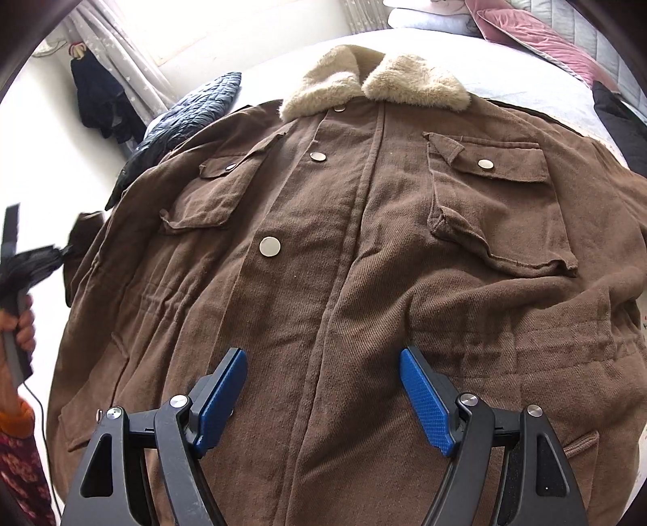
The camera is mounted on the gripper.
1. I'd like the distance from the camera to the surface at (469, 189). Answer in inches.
6.0 in
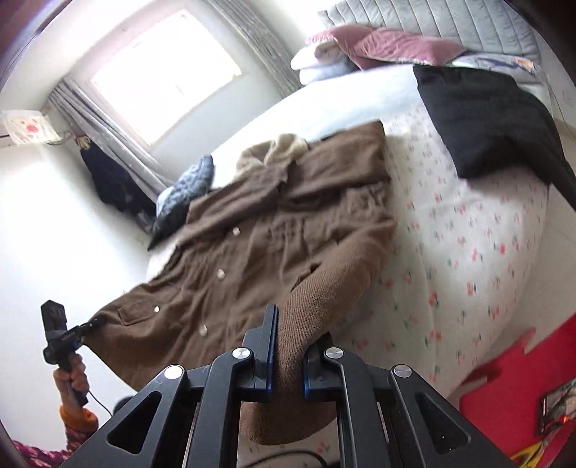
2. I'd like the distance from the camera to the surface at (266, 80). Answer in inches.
79.9 in
